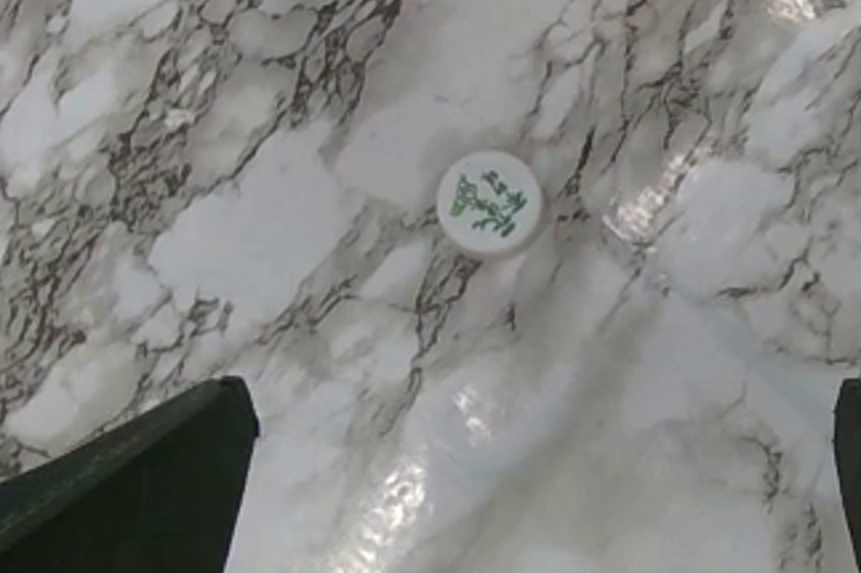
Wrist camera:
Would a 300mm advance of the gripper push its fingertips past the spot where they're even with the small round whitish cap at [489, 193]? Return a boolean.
true
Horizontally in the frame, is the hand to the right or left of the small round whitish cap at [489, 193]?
right
